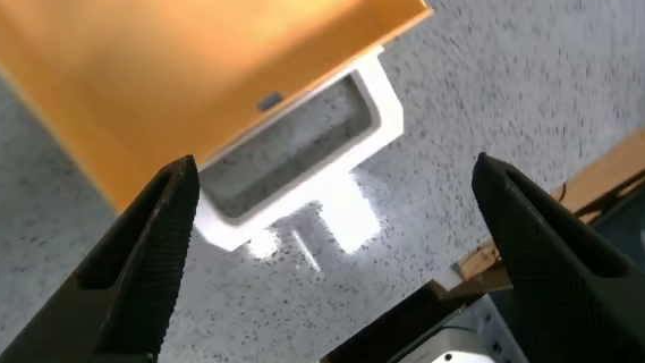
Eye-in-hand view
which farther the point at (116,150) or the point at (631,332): The point at (116,150)
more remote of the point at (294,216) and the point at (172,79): The point at (294,216)
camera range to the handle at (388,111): 23.1 cm
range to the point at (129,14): 21.0 cm
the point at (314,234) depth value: 26.7 cm
